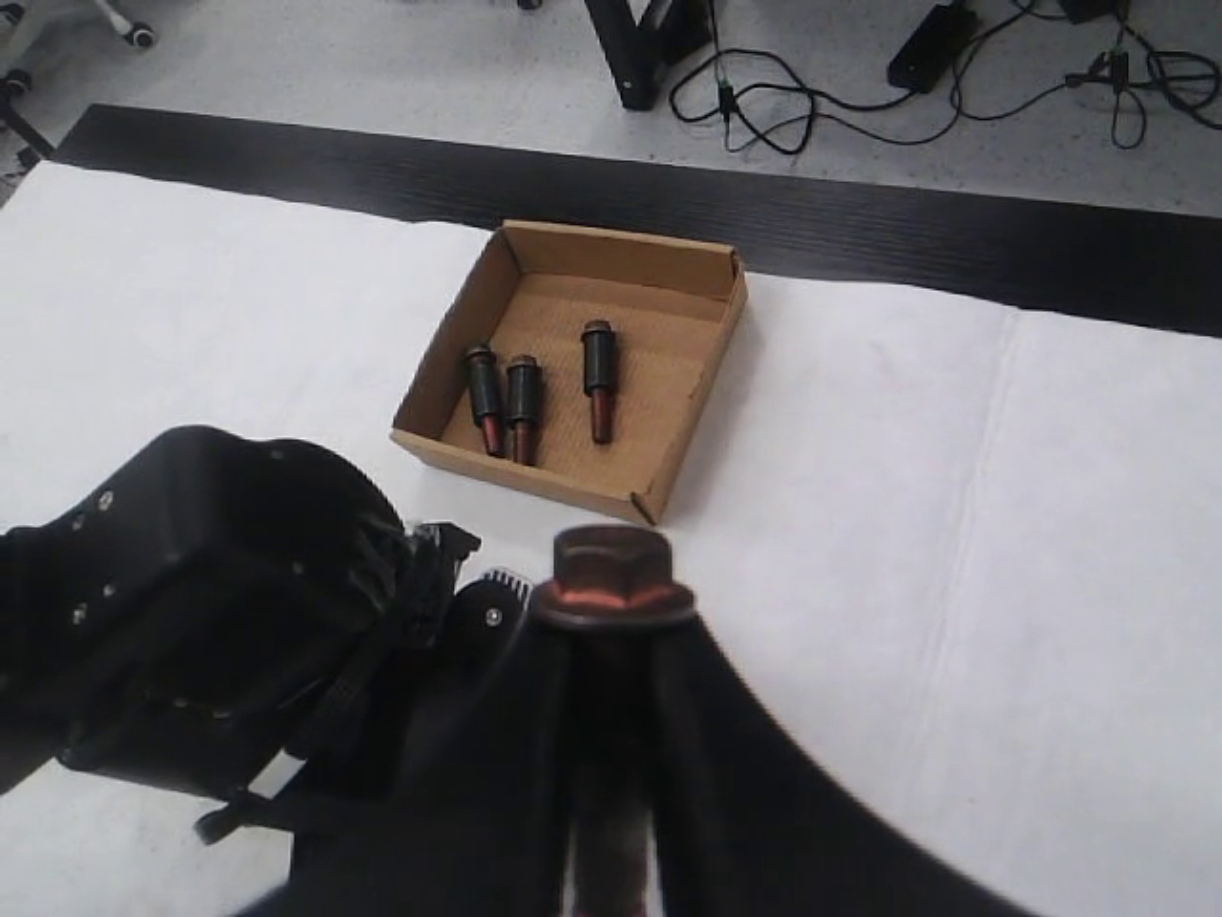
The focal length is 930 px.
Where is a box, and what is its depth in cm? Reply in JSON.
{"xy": [659, 318], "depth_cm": 54.9}
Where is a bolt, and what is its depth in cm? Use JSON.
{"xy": [611, 579], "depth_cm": 10.9}
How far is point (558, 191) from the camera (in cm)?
63.1
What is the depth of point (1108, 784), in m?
0.372
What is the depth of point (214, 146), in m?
0.773
